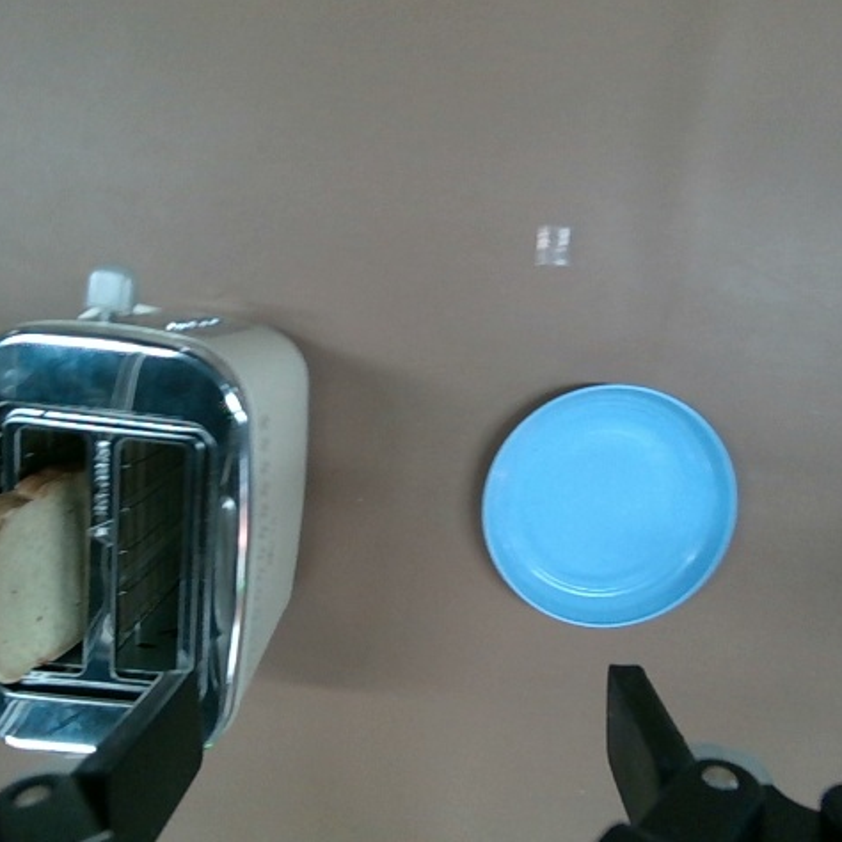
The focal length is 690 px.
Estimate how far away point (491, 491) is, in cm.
53.5
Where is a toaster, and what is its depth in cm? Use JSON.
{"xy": [180, 407], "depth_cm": 35.2}
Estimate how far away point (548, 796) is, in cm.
61.3
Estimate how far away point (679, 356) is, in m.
0.54
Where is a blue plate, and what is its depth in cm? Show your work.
Pixel: (610, 505)
Endpoints: (484, 506), (736, 506)
Apparent size = 736 − 484 = 252 px
Physical size ≈ 19.9 cm
Distance from the camera = focal length × physical size / apparent size = 690 × 19.9 / 252 = 54.5 cm
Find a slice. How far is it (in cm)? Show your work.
Pixel: (16, 574)
Endpoints: (17, 487), (17, 679)
Apparent size = 679 − 487 = 192 px
Physical size ≈ 10.0 cm
Distance from the camera = focal length × physical size / apparent size = 690 × 10.0 / 192 = 35.9 cm
